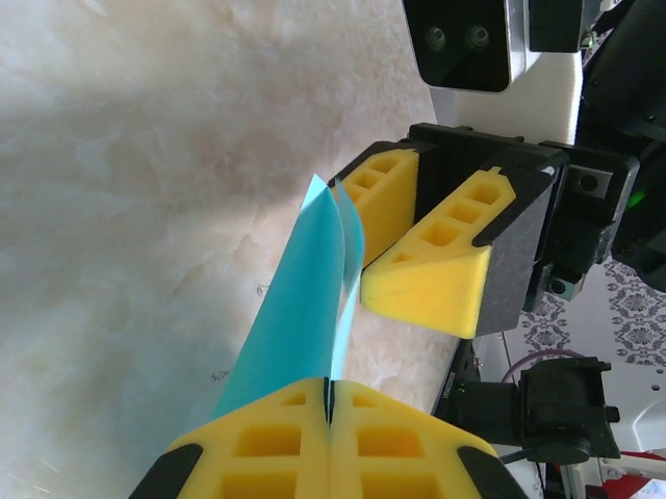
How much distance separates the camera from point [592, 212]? 15.5 centimetres.
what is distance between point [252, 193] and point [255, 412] 16.5 centimetres.
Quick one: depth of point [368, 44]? 39.7 centimetres.
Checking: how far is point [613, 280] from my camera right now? 61.1 centimetres.
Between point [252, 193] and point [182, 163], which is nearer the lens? Point [182, 163].
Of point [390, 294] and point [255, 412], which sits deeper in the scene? Point [390, 294].
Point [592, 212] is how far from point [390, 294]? 9.0 centimetres.
